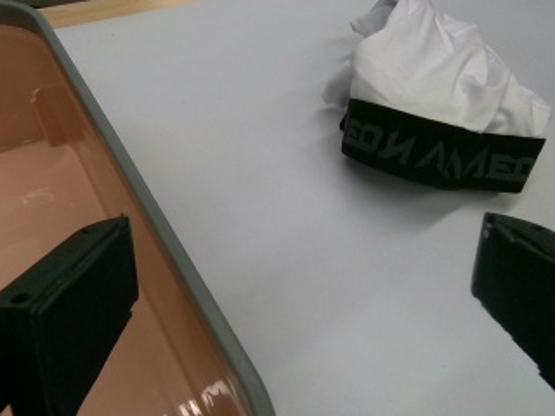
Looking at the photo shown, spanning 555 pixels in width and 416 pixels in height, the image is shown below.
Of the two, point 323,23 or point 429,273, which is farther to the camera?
point 323,23

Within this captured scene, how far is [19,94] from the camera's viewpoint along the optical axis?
21.9cm

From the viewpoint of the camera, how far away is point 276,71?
13.12 inches

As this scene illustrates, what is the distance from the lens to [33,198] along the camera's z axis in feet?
0.71

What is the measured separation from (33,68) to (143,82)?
0.345 feet

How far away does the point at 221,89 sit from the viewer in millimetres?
310

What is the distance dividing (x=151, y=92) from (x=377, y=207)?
0.20 meters

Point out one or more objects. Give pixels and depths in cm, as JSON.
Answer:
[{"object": "garment", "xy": [451, 78], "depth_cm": 23.2}]

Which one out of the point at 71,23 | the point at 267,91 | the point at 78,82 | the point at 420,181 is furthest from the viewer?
the point at 71,23

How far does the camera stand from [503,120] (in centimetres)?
23.6

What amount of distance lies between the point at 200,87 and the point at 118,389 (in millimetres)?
232

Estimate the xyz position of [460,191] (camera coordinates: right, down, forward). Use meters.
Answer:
(0.126, -0.011, 0.263)

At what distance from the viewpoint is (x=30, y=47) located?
7.79 inches

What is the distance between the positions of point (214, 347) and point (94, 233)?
4.1 centimetres

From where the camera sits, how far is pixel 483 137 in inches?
9.24

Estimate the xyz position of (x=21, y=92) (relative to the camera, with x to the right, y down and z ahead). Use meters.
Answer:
(-0.154, -0.069, 0.219)

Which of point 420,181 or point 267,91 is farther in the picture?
point 267,91

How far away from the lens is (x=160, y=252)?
0.12 metres
